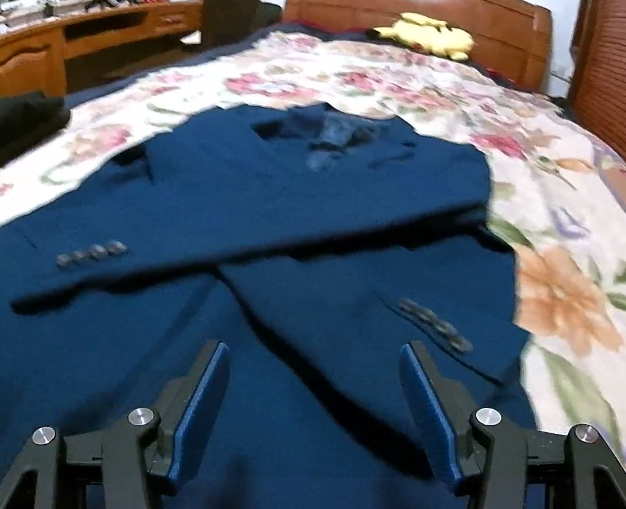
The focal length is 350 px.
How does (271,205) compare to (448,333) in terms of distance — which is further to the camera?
(271,205)

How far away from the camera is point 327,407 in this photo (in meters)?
0.179

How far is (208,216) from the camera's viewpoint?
281 mm

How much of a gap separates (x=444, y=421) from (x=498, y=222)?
38.1 centimetres

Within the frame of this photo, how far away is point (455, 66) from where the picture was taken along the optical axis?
1.285m

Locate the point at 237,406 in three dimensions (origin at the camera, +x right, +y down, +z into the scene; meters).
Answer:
(-0.040, 0.081, 0.173)

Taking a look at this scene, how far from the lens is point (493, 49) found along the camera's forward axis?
1406mm

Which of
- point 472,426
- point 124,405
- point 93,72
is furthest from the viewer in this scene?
point 93,72

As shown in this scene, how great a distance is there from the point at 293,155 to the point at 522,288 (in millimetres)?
316

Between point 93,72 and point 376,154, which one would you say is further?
point 93,72

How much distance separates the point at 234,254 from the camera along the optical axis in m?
0.238

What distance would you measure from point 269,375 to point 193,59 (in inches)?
45.94

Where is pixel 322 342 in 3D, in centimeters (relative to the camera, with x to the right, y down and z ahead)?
(0.5, 4.9, 19.3)

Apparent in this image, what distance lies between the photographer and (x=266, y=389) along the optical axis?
18.4cm

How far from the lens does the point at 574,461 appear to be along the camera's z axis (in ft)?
0.162

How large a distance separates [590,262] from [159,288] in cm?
47.0

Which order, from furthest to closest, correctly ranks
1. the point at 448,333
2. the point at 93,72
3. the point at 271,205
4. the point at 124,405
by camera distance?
the point at 93,72, the point at 271,205, the point at 448,333, the point at 124,405

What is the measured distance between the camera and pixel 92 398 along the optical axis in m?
0.149

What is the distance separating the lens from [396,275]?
274 millimetres

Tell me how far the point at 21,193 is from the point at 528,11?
211.1 centimetres

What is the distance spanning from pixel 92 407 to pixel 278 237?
0.168m

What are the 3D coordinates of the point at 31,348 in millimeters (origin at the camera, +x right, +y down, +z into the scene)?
(-175, 58, 162)

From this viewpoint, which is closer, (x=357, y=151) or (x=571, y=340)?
(x=571, y=340)
